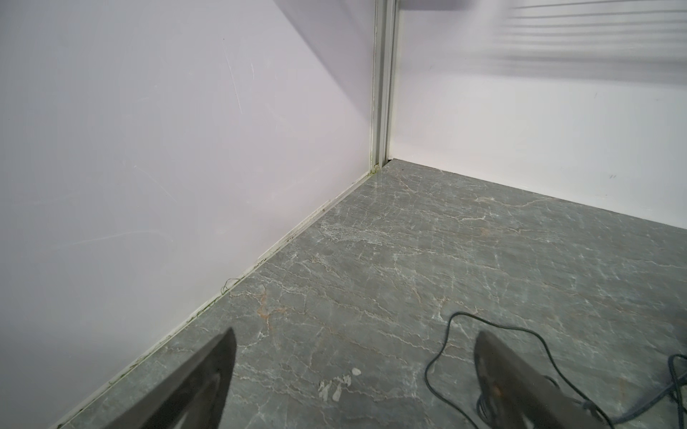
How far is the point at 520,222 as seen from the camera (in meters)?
0.36

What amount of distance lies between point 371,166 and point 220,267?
0.38m

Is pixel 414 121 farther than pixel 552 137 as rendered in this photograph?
Yes

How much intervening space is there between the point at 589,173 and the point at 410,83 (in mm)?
338

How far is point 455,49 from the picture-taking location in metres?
0.43

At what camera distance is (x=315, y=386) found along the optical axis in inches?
7.83

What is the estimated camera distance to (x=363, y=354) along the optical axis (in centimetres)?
21.8

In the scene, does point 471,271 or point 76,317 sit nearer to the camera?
point 76,317

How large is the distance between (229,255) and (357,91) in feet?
1.15

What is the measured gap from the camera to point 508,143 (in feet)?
1.44

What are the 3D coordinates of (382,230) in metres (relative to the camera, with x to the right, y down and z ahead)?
(0.051, 0.026, 0.355)

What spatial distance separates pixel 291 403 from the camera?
0.19m

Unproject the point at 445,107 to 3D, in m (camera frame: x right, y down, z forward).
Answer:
(0.191, -0.188, 0.472)

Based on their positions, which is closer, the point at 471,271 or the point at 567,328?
the point at 567,328

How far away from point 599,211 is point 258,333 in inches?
20.11

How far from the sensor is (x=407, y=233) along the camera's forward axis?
34.8 centimetres

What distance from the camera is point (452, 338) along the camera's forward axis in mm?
228
